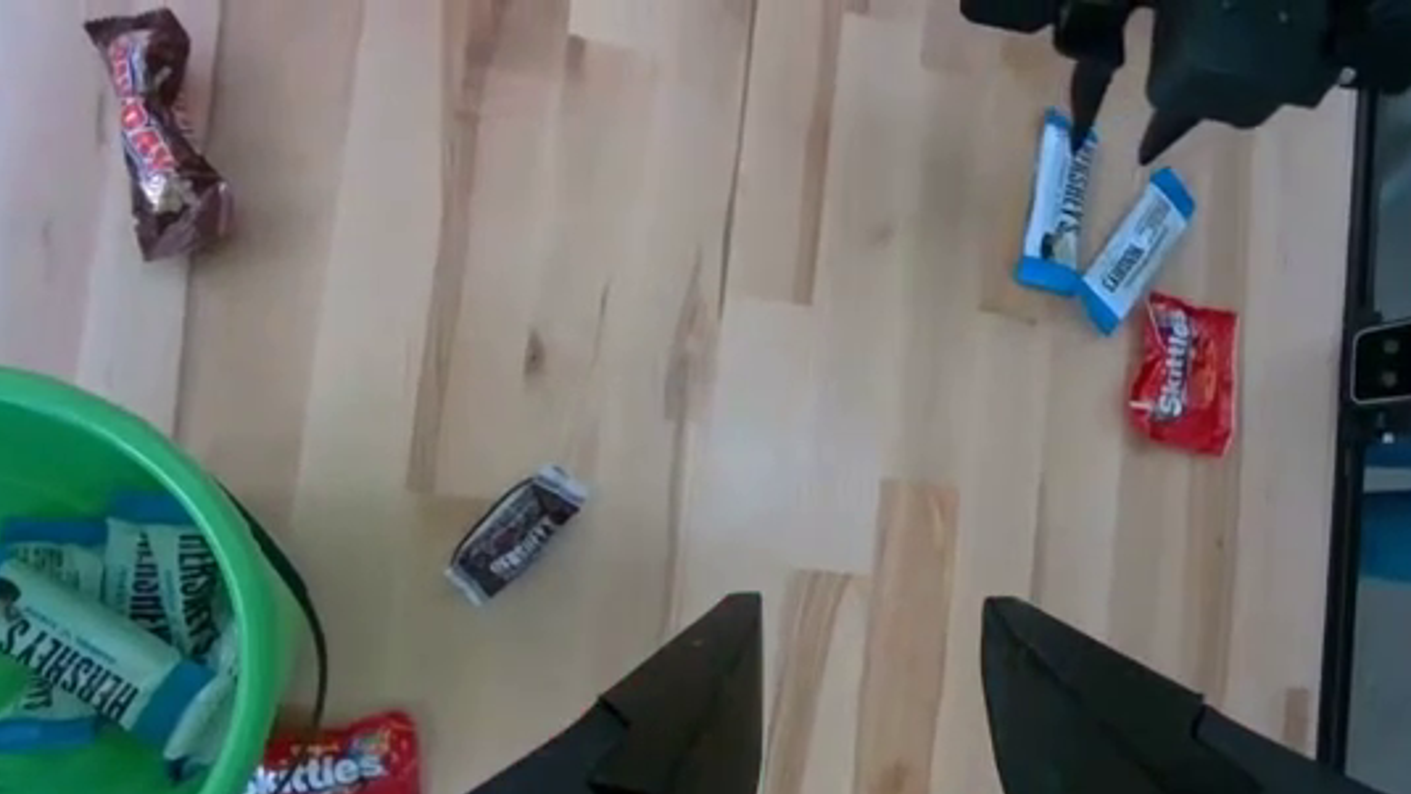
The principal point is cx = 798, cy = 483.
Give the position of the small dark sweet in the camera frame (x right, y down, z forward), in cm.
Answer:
-12.3, 2.3, 37.0
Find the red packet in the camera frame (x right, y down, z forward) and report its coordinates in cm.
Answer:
-19.6, 12.2, 35.5
